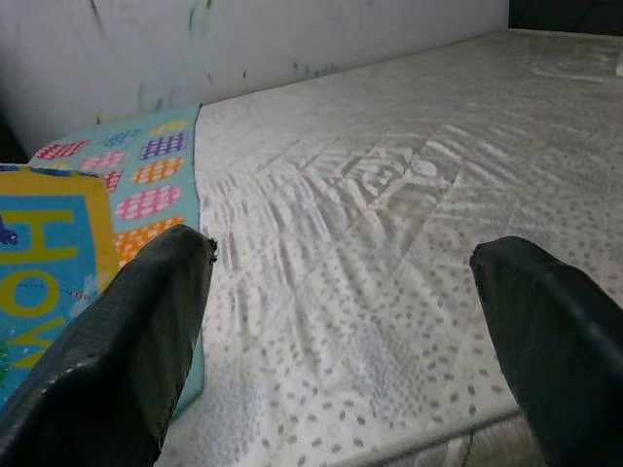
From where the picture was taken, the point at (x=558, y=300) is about 7 cm away.
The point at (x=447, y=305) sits 40 cm from the camera.
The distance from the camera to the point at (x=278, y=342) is 40 cm.
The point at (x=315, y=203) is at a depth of 64 cm.
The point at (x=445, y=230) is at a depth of 51 cm.
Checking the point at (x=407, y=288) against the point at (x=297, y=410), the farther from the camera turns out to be the point at (x=407, y=288).
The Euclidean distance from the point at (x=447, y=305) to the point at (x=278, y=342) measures 18 cm.
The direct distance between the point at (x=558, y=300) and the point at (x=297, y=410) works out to 31 cm.
